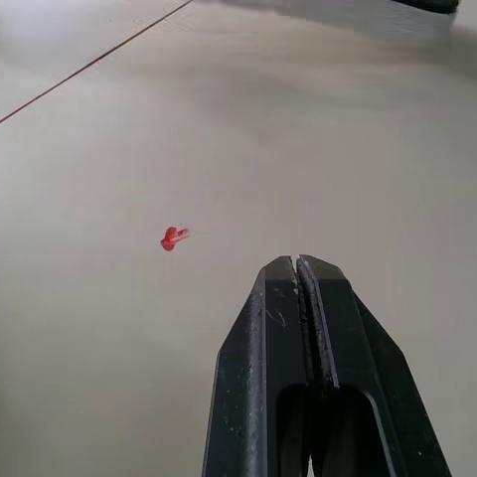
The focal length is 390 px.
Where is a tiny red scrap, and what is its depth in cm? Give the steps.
Location: (171, 238)
Edge pixels: (162, 246), (182, 228)
Size in the image = √((182 - 162)² + (246 - 228)²) = 27 px
Real size ≈ 1.3 cm
Depth = focal length × real size / size in the image = 390 × 1.3 / 27 = 18.8 cm
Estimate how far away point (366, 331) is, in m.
0.068
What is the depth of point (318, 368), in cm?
6.2
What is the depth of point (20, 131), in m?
0.224
